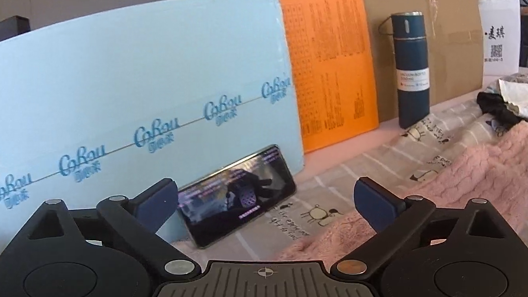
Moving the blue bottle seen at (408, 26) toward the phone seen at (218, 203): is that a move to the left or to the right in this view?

left

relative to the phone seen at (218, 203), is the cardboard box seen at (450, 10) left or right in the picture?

right

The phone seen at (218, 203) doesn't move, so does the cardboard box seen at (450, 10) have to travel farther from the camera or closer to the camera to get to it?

closer

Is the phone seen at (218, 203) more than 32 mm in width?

Yes

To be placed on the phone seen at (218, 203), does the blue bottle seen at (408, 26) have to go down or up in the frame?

down

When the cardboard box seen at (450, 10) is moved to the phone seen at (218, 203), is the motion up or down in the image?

down

